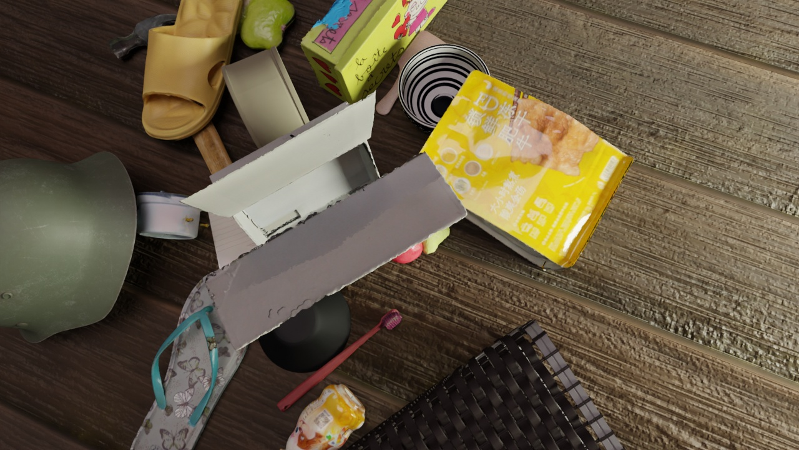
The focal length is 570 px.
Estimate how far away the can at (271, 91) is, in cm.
75.1
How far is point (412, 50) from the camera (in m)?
0.801
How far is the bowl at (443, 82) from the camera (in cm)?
76.5
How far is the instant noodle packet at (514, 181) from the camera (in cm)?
70.3
